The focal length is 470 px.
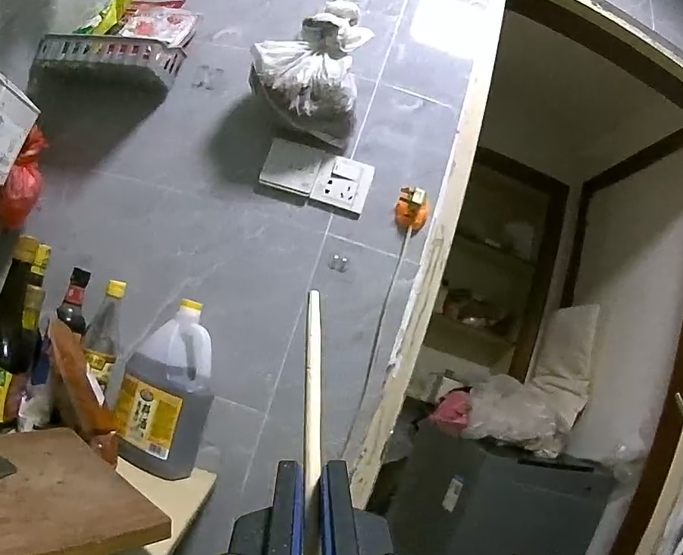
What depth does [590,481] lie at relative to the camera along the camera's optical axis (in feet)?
3.632

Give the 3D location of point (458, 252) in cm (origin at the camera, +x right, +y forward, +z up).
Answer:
(54.4, 212.1, 12.4)

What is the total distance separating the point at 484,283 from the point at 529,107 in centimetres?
85.6

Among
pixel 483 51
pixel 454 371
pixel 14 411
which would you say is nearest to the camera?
pixel 14 411

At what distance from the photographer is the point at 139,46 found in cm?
63.8

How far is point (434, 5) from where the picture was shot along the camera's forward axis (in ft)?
2.682

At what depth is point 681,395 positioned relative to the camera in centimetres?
84.2

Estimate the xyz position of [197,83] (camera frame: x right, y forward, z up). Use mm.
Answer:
(-245, 754, 355)

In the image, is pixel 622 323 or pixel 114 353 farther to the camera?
pixel 622 323

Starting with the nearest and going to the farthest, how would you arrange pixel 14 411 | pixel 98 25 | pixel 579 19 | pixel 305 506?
pixel 305 506, pixel 14 411, pixel 98 25, pixel 579 19

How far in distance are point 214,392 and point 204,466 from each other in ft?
0.403

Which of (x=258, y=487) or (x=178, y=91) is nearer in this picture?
(x=258, y=487)

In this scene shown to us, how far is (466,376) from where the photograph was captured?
2034 mm

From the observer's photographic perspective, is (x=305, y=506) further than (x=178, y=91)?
No

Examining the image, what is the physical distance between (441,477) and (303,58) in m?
1.122

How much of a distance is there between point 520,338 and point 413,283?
1.462 meters

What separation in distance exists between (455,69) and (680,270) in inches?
38.54

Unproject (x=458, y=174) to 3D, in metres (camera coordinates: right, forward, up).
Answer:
(0.202, 0.780, 0.182)

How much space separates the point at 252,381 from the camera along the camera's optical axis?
0.695 meters

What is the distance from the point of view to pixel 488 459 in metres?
1.063

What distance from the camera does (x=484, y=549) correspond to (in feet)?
3.367

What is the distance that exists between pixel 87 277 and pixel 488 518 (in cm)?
106.8

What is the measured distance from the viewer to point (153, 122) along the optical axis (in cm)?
73.8
